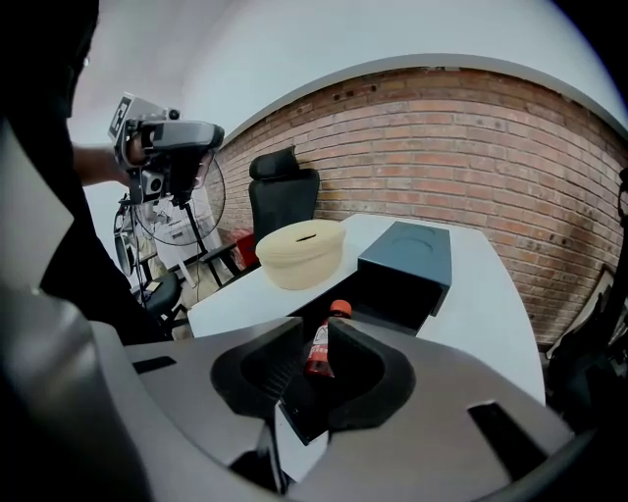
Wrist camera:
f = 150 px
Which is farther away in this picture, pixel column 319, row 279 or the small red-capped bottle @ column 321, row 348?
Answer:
pixel column 319, row 279
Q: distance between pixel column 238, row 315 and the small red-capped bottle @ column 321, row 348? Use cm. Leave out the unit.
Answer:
18.4
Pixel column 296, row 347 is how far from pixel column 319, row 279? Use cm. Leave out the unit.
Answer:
21.6
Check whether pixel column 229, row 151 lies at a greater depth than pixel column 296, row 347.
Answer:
Yes
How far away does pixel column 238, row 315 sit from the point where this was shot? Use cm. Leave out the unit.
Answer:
24.9
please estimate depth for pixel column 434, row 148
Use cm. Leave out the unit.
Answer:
45.8
